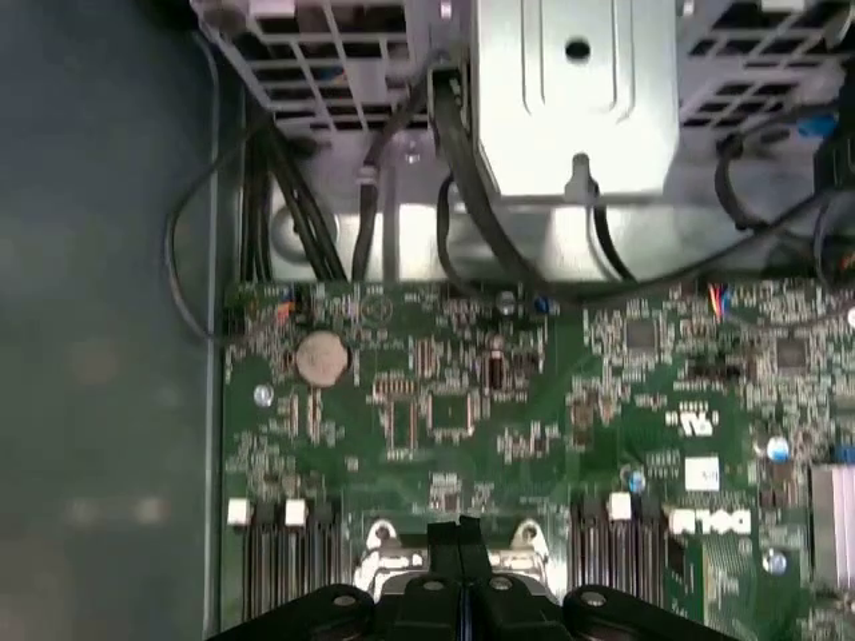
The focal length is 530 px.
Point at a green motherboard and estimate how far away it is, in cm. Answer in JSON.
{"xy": [633, 446], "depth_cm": 20.3}
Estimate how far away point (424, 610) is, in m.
0.093
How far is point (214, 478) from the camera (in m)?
0.200
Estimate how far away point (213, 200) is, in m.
0.203
